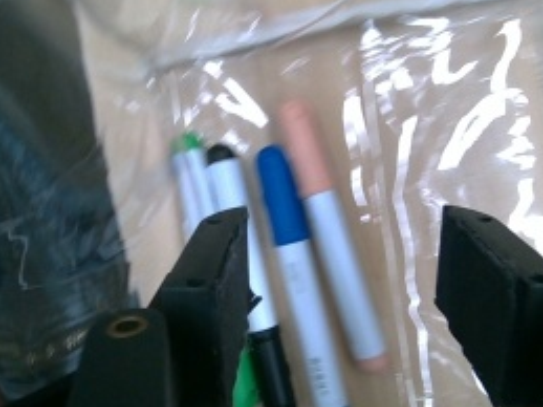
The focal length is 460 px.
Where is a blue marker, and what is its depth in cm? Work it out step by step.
Location: (277, 179)
Endpoints: (285, 290), (318, 283)
Span in pixels = sqrt((318 - 285)^2 + (290 - 283)^2) = 34 px
Real span ≈ 1.6 cm
Depth = focal length * real span / span in pixels = 460 * 1.6 / 34 = 21.6 cm
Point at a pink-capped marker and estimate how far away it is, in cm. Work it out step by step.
Location: (305, 145)
Endpoints: (289, 101), (375, 371)
Span in pixels = sqrt((375 - 289)^2 + (371 - 101)^2) = 283 px
Real span ≈ 13.8 cm
Depth = focal length * real span / span in pixels = 460 * 13.8 / 283 = 22.4 cm
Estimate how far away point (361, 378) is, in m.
0.225
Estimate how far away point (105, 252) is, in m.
0.268
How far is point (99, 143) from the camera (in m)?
0.229
